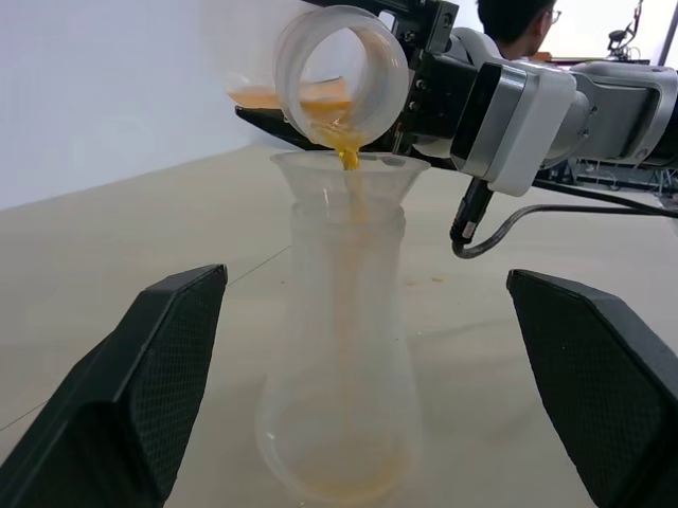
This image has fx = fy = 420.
Prompt: Is the spot at 601,69 at less than 500mm from the camera?
Options: Yes | No
Response: Yes

Prompt: Depth order question: does the spot at 140,357 come after the spot at 531,85 going away from the camera?
Options: Yes | No
Response: No

Prompt: Need the farther of the spot at 634,83 and the spot at 655,381 from the camera.
Options: the spot at 634,83 | the spot at 655,381
Response: the spot at 634,83

